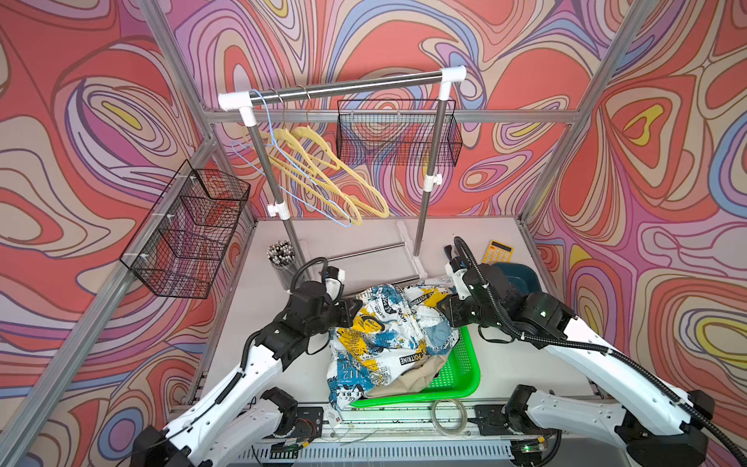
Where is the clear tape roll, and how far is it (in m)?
(435, 423), 0.732 m
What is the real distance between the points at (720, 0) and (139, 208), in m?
1.292
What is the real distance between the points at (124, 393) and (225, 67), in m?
0.865
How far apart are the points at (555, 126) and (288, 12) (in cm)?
87.6
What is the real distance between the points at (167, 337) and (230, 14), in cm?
86.1
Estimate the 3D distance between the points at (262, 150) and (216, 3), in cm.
45.4
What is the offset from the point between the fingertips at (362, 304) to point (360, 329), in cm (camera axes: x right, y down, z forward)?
-0.2, 5.8, -3.4
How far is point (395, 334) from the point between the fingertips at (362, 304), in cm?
11.8
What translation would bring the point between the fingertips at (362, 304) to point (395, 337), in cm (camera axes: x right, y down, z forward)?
9.0, 8.8, -0.3
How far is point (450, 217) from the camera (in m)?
1.272
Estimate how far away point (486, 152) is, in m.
1.037
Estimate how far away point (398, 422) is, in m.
0.761
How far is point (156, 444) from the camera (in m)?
0.390
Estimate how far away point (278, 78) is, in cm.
84.8
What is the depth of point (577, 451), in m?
0.703
